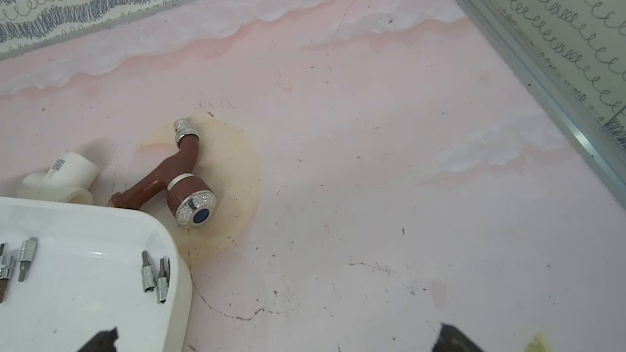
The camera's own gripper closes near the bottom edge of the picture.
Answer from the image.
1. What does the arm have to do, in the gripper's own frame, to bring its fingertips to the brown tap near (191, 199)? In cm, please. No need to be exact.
Move the gripper 7 centimeters to the left, 7 centimeters down and 17 centimeters forward.
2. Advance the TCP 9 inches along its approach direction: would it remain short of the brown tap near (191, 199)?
no
